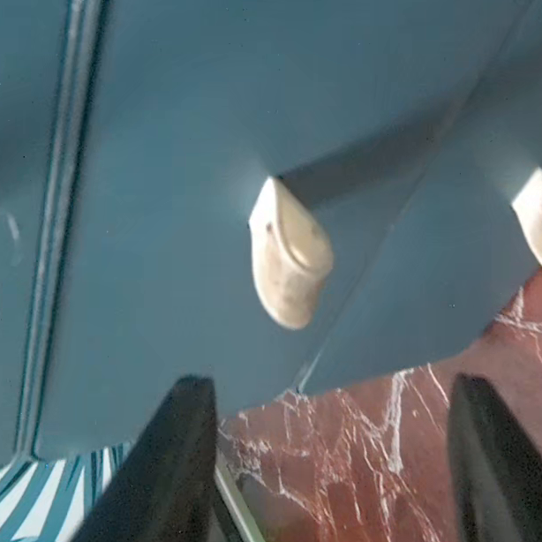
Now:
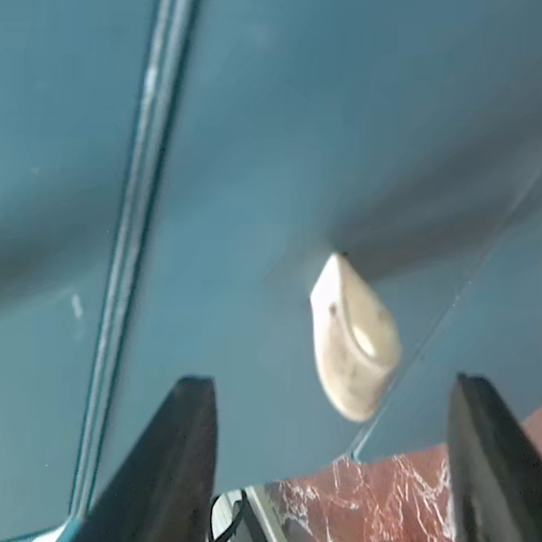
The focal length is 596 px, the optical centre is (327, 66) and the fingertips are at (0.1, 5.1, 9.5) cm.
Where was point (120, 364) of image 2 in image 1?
[61, 292]
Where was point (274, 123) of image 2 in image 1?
[212, 38]
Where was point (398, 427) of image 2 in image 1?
[343, 358]
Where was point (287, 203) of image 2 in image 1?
[224, 127]
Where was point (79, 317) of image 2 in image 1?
[15, 239]
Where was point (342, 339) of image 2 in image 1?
[278, 253]
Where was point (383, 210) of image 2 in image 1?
[321, 133]
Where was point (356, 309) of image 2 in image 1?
[291, 227]
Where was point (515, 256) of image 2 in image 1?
[446, 185]
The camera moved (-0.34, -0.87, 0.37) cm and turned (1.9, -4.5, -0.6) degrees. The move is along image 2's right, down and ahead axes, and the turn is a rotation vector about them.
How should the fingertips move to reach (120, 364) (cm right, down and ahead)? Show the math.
Same point in image 1: (61, 292)
Lens distortion: small, but non-square pixels can throw off triangulation
Depth ≈ 10.9 cm
Right of the camera ≈ -3.8 cm
Down from the camera ≈ 5.1 cm
From the fingertips = (right, down, depth) - fingertips = (-3.8, 5.1, 10.9) - (0.1, 5.1, 9.5) = (-3.9, 0.0, 1.4) cm
Is that point where the fingertips would close? maybe
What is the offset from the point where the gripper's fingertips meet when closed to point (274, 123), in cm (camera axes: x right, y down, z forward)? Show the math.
Same point in image 1: (212, 38)
Lens distortion: small, but non-square pixels can throw off triangulation
Depth ≈ 8.5 cm
Right of the camera = (x - centre x) · depth / focal length = (274 - 327) · 8.5 / 596 = -0.8 cm
Down from the camera = (y - centre y) · depth / focal length = (123 - 66) · 8.5 / 596 = 0.8 cm
From the fingertips = (right, down, depth) - fingertips = (-0.8, 0.8, 8.5) - (0.1, 5.1, 9.5) = (-0.9, -4.3, -1.0) cm
Is that point where the fingertips would close? no
